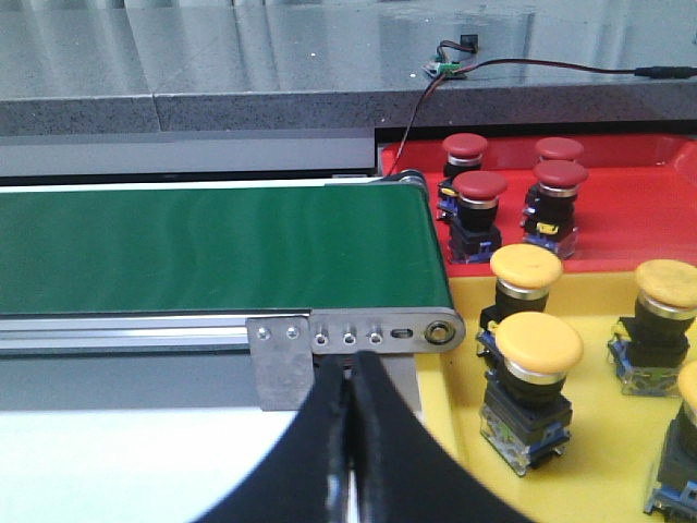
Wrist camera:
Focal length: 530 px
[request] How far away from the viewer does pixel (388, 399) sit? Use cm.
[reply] 9.1
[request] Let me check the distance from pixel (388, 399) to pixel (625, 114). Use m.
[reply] 0.550
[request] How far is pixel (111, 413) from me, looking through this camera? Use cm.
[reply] 32.0
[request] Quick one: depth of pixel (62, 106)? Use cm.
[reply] 53.9
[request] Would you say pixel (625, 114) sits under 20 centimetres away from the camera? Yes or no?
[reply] no
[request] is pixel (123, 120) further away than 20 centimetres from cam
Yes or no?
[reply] yes
